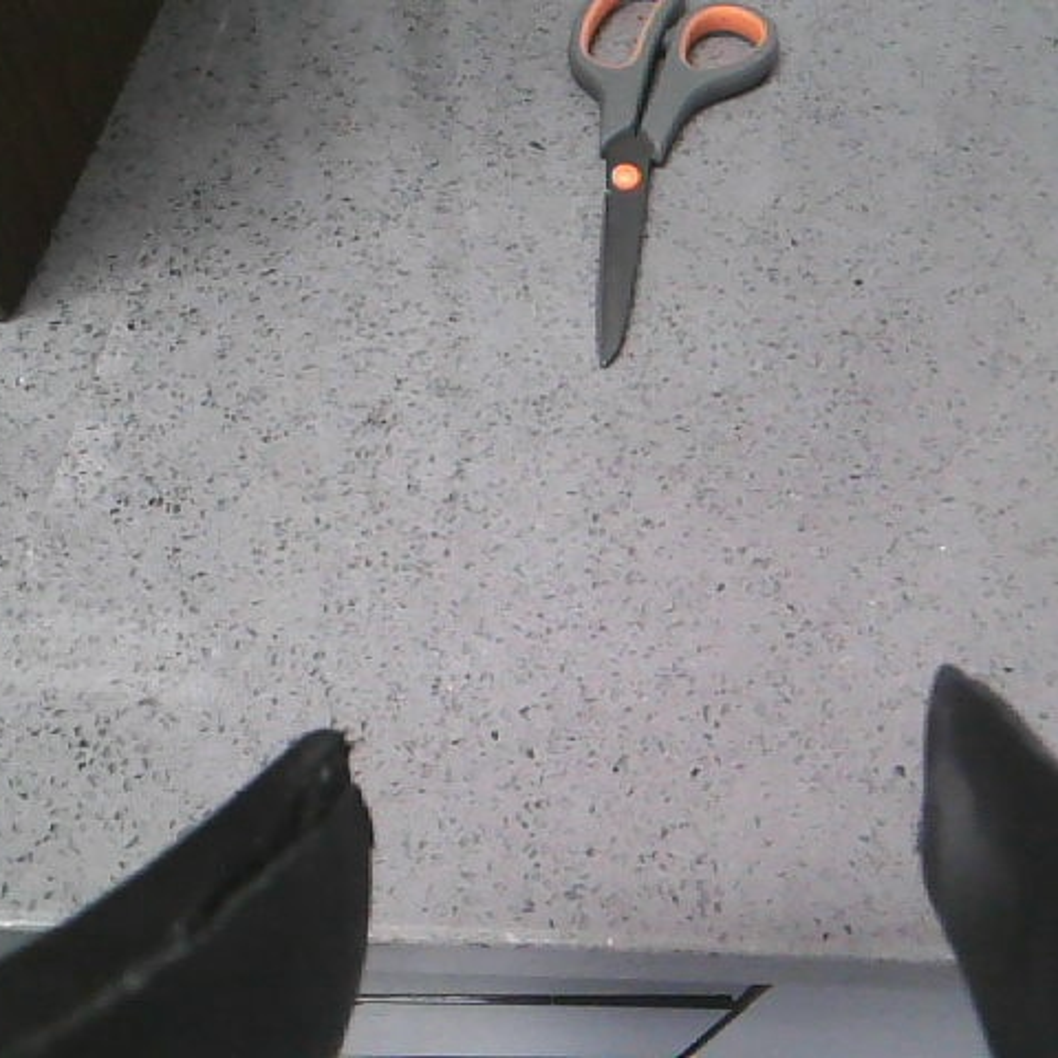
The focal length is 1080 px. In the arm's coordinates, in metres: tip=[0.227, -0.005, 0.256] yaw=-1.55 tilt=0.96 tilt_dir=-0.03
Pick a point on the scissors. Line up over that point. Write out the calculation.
Scissors: at (653, 89)
Where the gripper would land: (612, 1035)
Gap right in the picture: about 0.016 m
Gap up in the picture: about 0.322 m
Picture right, in the arm's axes = (cos(yaw), sin(yaw)) = (cos(-1.55), sin(-1.55)) = (0.021, -1.000)
Picture up, in the arm's axes = (-sin(yaw), cos(yaw)) = (1.000, 0.021)
Move = gap right * picture right + gap up * picture up = 0.016 * (0.021, -1.000) + 0.322 * (1.000, 0.021) = (0.322, -0.009) m
Goal = tip + move = (0.227, -0.005) + (0.322, -0.009) = (0.549, -0.014) m
Length of the move = sqrt(0.322^2 + (-0.009)^2) = 0.322 m
Lined up already (within 0.02 m)? 0.322 >= 0.02, so no
